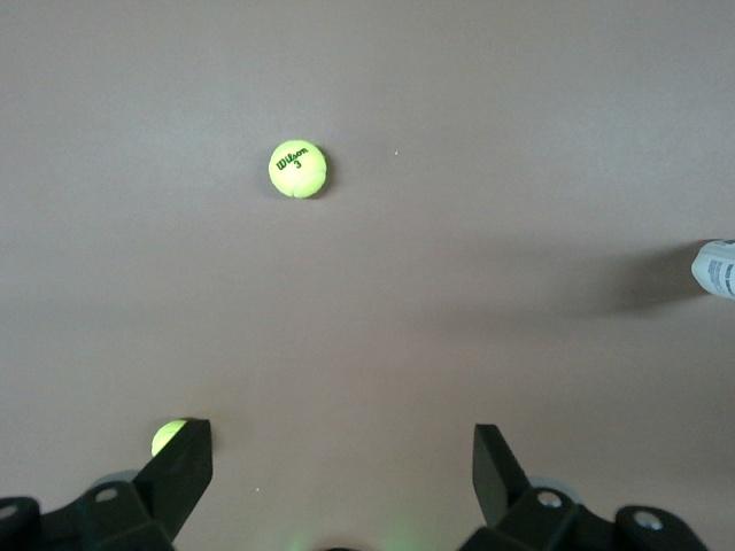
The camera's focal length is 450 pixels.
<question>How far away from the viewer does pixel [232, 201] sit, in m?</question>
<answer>0.585 meters</answer>
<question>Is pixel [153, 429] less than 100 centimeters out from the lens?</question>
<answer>yes</answer>
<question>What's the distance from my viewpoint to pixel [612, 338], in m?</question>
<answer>0.603 meters</answer>
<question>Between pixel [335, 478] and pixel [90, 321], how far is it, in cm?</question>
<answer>42.0 centimeters</answer>
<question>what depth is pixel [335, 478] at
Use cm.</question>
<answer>66.1 centimeters</answer>
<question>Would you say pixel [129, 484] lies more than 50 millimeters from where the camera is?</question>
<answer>yes</answer>
